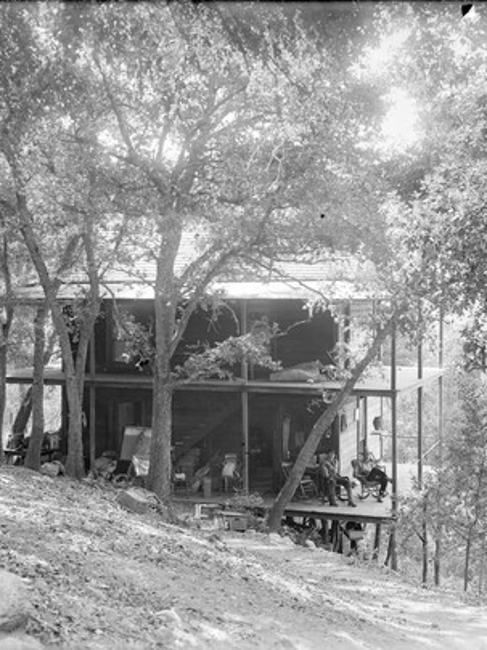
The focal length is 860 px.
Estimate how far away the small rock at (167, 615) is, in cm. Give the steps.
Opposite edges: (155, 613), (182, 623)
Actual span ≈ 27.2 cm
Apparent span = sqrt((182 - 155)^2 + (623 - 613)^2) = 29 px
Depth = focal length * actual span / apparent span = 860 * 27.2 / 29 = 806.6 cm
